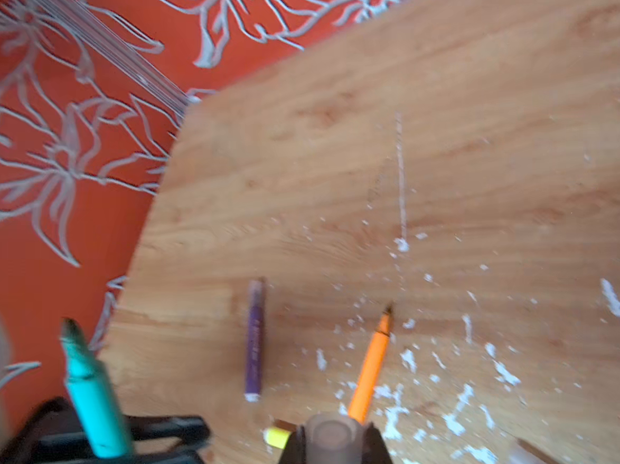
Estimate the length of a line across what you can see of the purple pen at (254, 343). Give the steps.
Physical span ≈ 13.7 cm
Edges: (252, 401), (257, 279)
Span in the image = sqrt((257 - 252)^2 + (401 - 279)^2) = 122 px
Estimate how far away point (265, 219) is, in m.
0.507
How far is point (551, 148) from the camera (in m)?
0.319
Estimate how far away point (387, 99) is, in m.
0.458
